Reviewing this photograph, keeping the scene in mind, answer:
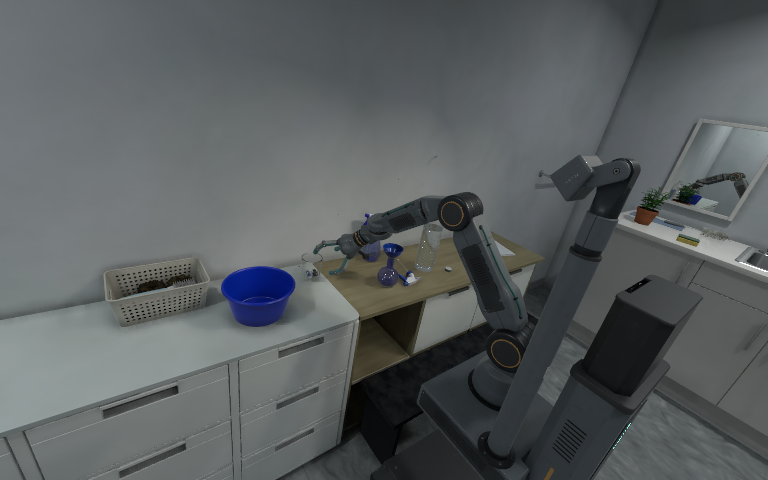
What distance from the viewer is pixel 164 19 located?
853 millimetres

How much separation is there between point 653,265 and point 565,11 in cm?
150.2

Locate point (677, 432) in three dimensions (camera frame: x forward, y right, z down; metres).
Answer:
(1.821, 1.593, 1.045)

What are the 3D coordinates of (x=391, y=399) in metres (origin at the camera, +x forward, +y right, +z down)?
(1.323, 0.030, 0.629)

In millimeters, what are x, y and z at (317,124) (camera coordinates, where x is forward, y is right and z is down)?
(1208, -239, -416)

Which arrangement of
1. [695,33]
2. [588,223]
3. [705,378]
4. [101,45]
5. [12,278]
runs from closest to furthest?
[588,223]
[101,45]
[12,278]
[705,378]
[695,33]

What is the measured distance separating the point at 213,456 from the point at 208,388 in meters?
0.29

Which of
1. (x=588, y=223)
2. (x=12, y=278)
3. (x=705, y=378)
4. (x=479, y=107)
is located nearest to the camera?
(x=588, y=223)

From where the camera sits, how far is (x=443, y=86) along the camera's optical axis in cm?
147.4

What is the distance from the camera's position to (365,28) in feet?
3.82

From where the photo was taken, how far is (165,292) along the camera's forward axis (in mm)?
967

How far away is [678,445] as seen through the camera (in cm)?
174.5

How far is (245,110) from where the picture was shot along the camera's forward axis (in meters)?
1.05

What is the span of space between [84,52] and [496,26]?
150.0cm

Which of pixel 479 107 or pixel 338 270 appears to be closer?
pixel 338 270

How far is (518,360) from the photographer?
2.825 ft

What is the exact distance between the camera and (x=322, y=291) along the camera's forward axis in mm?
1260

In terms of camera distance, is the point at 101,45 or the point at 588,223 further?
the point at 101,45

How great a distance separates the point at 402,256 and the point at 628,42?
85.15 inches

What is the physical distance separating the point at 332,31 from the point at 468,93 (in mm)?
740

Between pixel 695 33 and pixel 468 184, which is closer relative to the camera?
pixel 468 184

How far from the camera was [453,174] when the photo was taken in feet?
5.78

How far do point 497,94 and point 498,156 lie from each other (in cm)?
35.2
